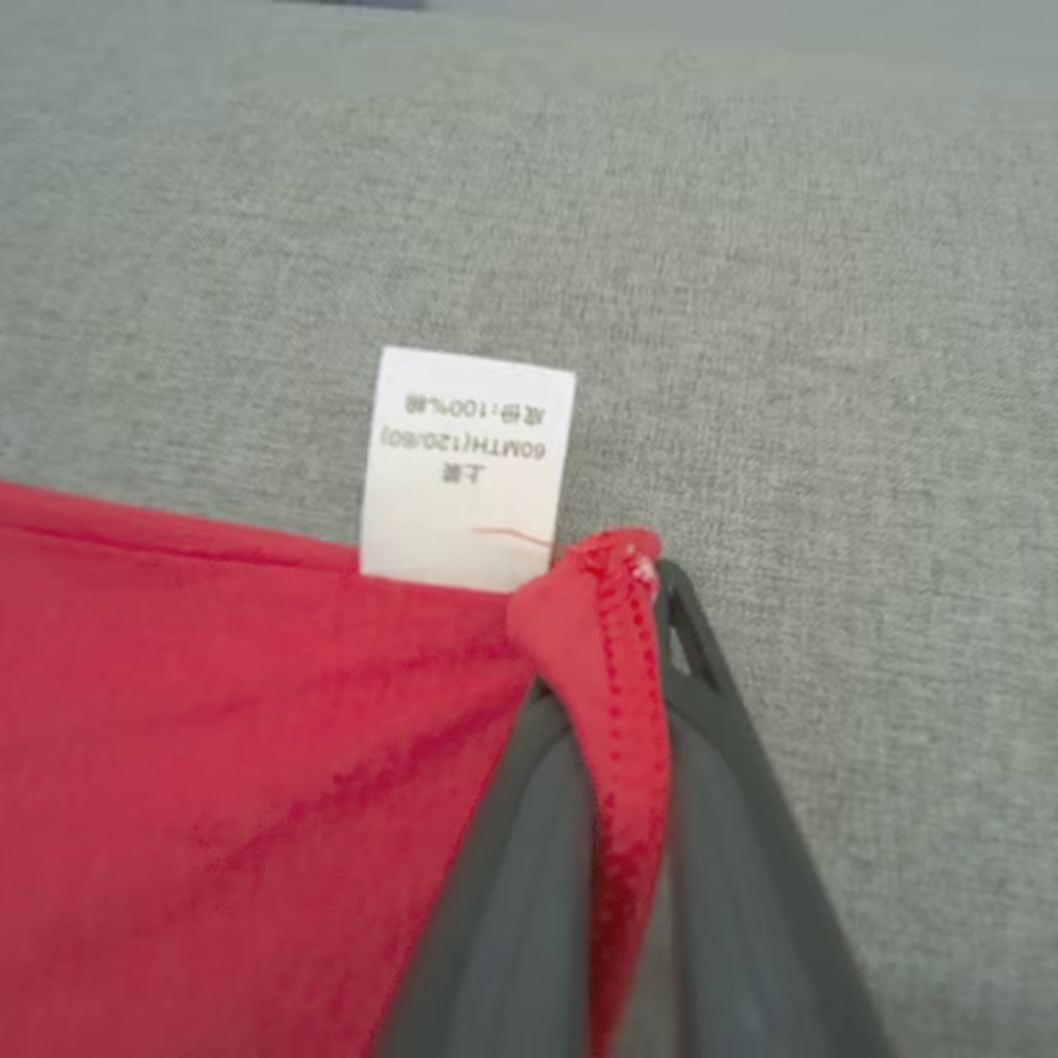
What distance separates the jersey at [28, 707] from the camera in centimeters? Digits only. 10.1
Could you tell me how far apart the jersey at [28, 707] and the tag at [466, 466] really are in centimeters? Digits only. 7.1
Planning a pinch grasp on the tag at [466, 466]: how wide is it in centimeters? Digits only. 2.8
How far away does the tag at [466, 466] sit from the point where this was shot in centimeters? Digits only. 10.4
